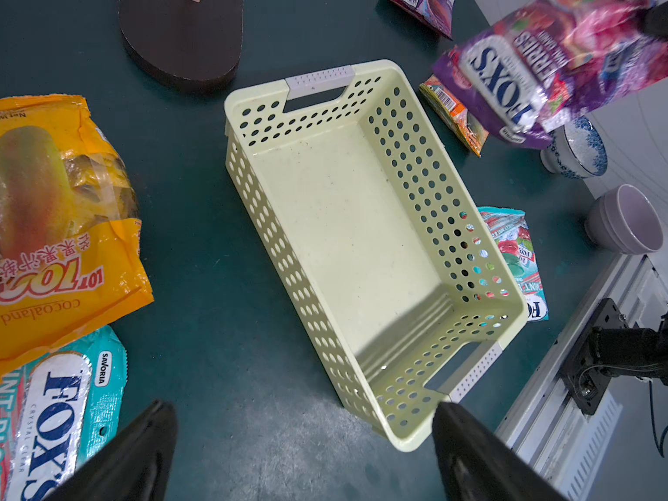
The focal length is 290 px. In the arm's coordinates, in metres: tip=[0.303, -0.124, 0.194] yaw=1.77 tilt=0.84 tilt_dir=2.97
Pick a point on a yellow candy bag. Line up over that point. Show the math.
Yellow candy bag: at (18, 269)
Where the gripper would land: (228, 374)
Offset right in the picture ≈ -0.145 m
Offset up in the picture ≈ 0.067 m
Picture right, in the arm's axes = (cos(yaw), sin(yaw)) = (cos(1.77), sin(1.77)) = (-0.198, 0.980)
Picture up, in the arm's axes = (-sin(yaw), cos(yaw)) = (-0.980, -0.198)
Move = offset right × picture right + offset up × picture up = -0.145 × (-0.198, 0.980) + 0.067 × (-0.980, -0.198) = (-0.037, -0.155) m
New position = tip + move = (0.303, -0.124) + (-0.037, -0.155) = (0.266, -0.279) m
Length of the move = √((-0.037)² + (-0.155)²) = 0.159 m
Lined up already (within 0.02 m)? 0.159 ≥ 0.02, so no
